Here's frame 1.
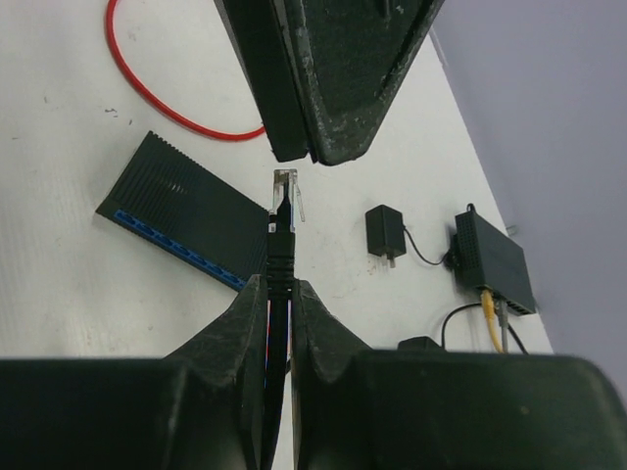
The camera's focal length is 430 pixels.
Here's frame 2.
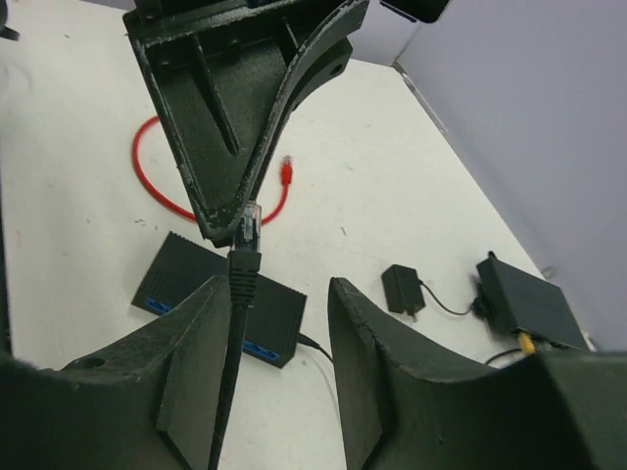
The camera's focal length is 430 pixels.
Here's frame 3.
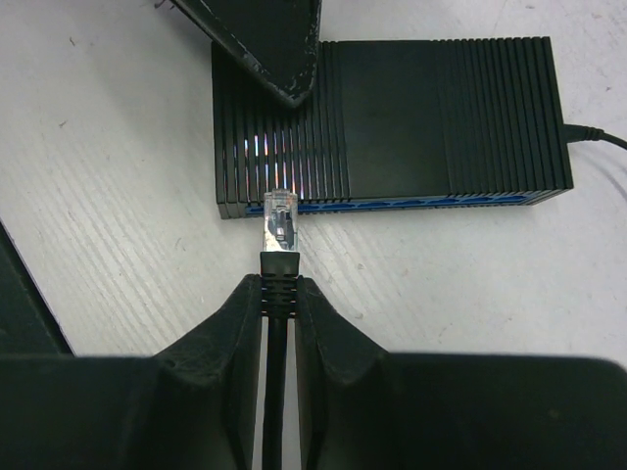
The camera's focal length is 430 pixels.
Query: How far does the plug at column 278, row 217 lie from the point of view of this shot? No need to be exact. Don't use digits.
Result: Fourteen centimetres
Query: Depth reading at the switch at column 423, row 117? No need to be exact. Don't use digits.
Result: Seventeen centimetres
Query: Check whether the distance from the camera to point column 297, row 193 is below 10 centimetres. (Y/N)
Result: N
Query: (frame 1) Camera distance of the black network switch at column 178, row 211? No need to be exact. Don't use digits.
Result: Twenty-nine centimetres
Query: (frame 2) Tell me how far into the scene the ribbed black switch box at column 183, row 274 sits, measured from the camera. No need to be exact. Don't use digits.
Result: Thirty-five centimetres
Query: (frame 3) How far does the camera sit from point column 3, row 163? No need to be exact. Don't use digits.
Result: Seventeen centimetres
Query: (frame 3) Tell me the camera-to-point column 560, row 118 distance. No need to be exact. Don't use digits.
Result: Seventeen centimetres
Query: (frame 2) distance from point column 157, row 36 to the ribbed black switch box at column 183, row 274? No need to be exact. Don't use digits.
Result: Twenty-two centimetres
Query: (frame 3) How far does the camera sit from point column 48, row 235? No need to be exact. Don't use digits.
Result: Seventeen centimetres
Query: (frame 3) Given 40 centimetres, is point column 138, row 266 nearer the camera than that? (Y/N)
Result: Y
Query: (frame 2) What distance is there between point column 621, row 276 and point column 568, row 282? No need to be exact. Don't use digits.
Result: Seven centimetres
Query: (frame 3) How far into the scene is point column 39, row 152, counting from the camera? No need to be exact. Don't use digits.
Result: Seventeen centimetres
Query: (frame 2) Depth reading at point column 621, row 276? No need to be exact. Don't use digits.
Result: Sixty-three centimetres
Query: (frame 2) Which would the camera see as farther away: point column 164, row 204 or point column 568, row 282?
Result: Point column 568, row 282
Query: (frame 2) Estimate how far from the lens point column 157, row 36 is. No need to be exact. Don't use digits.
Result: Sixteen centimetres
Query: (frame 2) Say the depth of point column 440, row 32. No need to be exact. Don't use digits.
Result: Eighty-six centimetres
